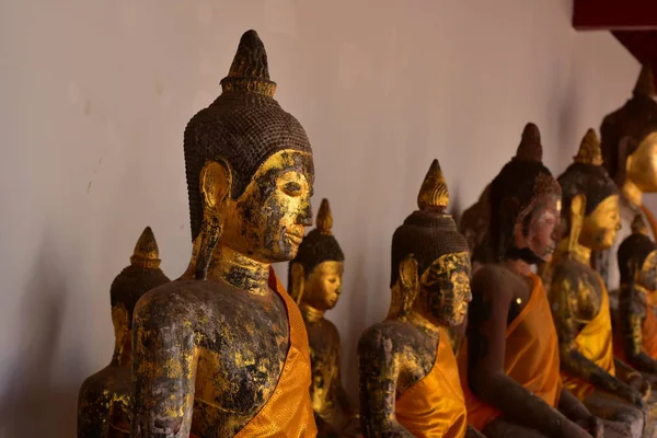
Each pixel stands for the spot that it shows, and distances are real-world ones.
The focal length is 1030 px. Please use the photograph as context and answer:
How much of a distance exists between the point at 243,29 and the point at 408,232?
0.80 meters

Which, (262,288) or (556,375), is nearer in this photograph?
(262,288)

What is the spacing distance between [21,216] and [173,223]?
1.92 ft

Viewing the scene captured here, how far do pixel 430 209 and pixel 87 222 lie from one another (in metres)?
0.96

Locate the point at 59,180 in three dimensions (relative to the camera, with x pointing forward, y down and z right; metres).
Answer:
(2.39, -0.09, -0.63)

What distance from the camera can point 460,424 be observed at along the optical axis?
2.78 m

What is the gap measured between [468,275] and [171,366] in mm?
1141

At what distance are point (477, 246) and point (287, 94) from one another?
96 centimetres

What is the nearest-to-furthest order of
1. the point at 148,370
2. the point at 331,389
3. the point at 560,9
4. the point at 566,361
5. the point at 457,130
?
the point at 148,370 → the point at 331,389 → the point at 566,361 → the point at 457,130 → the point at 560,9

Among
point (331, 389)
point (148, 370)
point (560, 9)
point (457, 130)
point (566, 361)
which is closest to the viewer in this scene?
point (148, 370)

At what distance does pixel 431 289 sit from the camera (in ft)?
9.09

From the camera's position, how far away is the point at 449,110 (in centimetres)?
439

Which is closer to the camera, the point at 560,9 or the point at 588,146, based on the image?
the point at 588,146

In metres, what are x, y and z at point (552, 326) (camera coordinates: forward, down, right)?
(3.37, 0.35, 0.73)

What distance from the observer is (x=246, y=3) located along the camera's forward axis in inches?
121

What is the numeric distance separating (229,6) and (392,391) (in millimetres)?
1215

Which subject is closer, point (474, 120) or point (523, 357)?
point (523, 357)

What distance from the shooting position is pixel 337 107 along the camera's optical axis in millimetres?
3568

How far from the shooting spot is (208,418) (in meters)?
2.01

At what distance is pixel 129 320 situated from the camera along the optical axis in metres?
2.27

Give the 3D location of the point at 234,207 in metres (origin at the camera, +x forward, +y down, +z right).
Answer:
(2.08, -0.02, -0.19)

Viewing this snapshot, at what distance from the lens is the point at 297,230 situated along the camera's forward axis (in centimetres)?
212

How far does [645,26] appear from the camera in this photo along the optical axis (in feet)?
18.5
